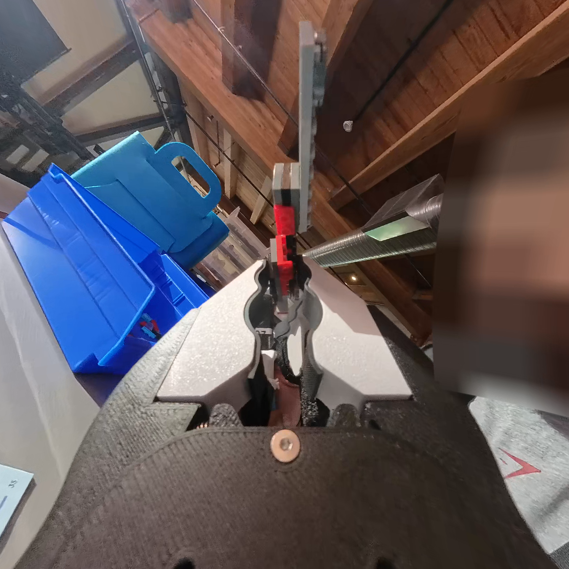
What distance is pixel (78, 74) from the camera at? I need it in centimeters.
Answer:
366.4 centimeters
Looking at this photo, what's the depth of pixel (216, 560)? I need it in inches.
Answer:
1.5 inches
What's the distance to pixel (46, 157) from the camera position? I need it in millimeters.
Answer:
3370 millimeters
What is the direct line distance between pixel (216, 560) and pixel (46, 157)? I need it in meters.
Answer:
5.063 meters
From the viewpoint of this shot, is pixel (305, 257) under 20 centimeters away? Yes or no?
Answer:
Yes
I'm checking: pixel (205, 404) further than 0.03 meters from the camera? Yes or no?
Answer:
Yes
